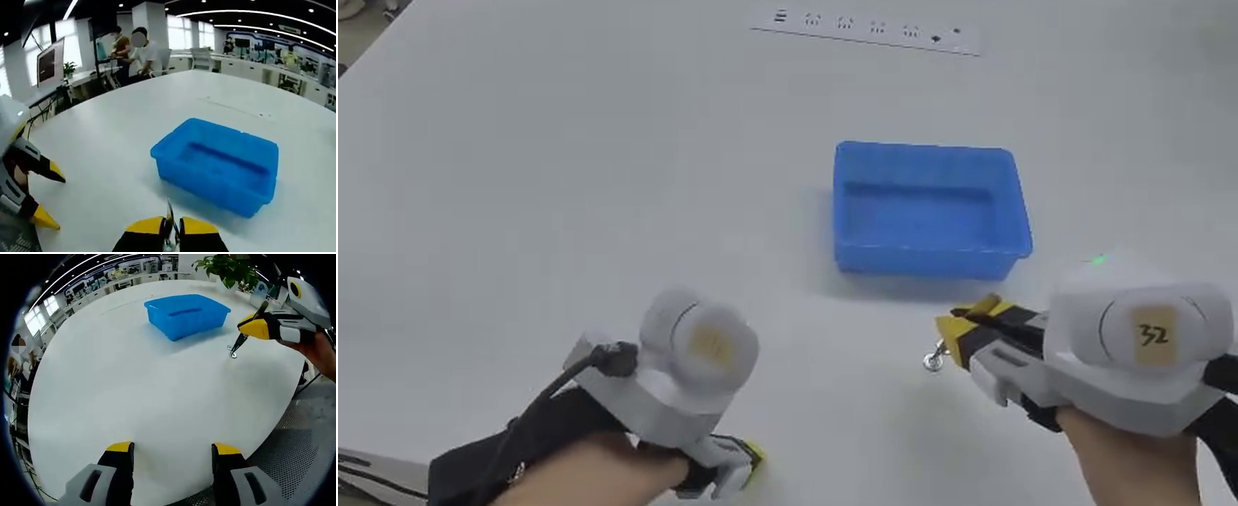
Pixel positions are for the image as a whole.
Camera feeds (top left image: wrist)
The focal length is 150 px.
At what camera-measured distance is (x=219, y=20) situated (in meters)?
4.870

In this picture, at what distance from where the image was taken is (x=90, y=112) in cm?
50.6

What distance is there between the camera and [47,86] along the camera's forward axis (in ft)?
1.952

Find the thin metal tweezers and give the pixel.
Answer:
(169, 213)

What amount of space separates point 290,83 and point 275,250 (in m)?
4.904

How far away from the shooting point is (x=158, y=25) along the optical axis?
3492 mm

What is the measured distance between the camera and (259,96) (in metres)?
0.565

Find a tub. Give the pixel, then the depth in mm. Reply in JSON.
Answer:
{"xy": [219, 165], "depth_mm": 239}

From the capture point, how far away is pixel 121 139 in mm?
333

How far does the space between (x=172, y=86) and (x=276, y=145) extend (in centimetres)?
58.0

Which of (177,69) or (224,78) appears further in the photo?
(177,69)

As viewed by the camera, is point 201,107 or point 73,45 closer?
point 201,107

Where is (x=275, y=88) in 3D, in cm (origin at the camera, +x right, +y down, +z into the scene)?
(62.4, -23.7, 71.0)

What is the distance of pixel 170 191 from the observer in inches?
8.06

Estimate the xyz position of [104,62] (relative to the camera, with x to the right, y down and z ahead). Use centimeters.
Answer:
(-75.6, -78.4, 161.2)

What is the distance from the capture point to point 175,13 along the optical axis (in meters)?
4.463

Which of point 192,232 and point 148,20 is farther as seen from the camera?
point 148,20

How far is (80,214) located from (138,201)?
9.3 cm
